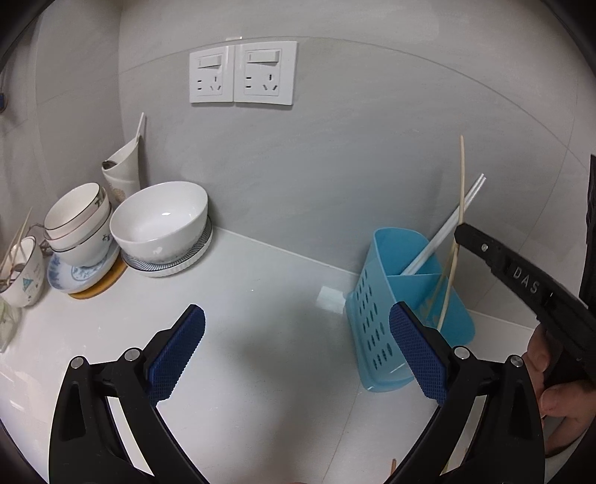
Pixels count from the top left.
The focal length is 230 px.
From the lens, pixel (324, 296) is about 33.4 centimetres away.
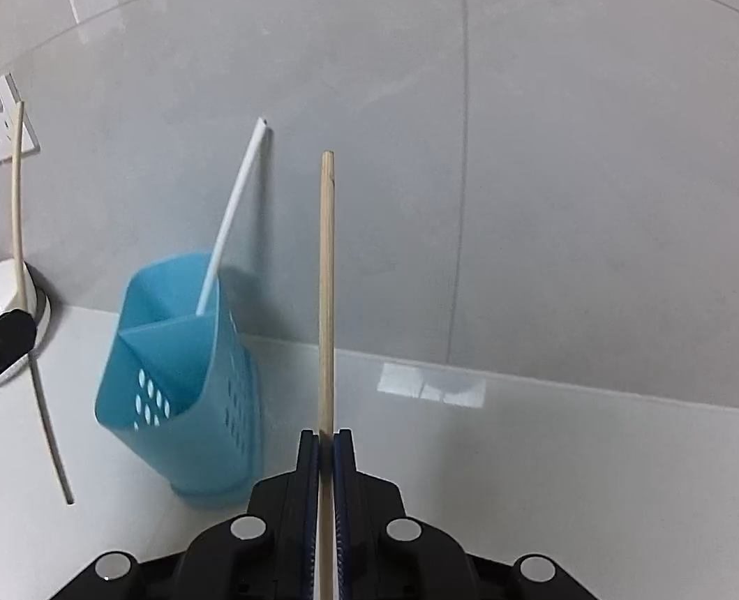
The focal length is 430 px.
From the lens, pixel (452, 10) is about 18.6 centimetres away.
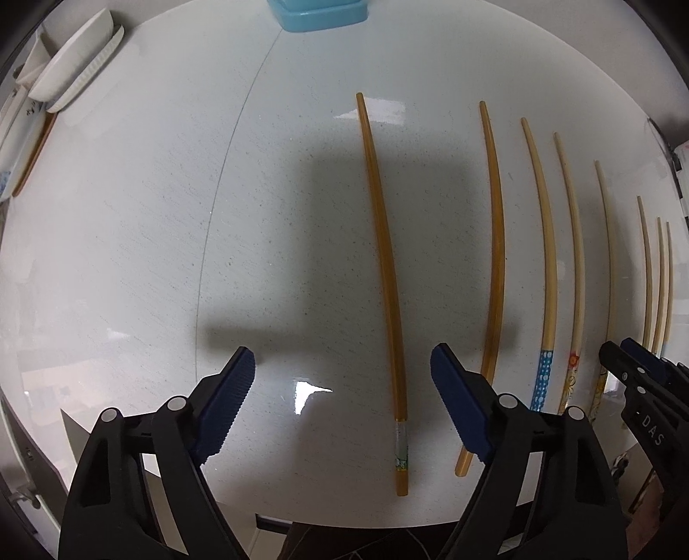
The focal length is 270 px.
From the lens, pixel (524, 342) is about 12.0 centimetres away.
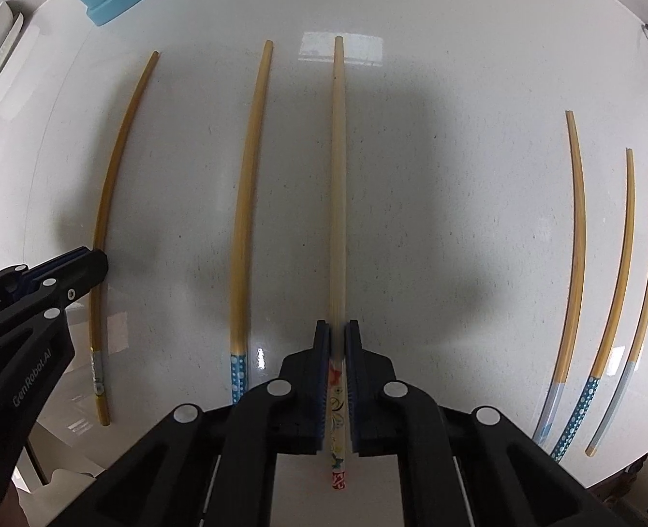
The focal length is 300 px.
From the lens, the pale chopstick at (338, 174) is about 12.3 centimetres away.
